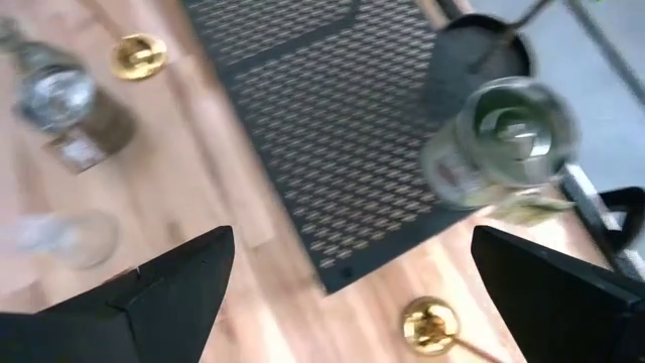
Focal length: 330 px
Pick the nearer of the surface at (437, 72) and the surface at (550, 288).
The surface at (550, 288).
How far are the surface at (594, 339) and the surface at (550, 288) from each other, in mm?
12 mm.
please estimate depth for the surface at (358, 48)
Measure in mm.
316 mm.
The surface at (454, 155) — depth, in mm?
240 mm.
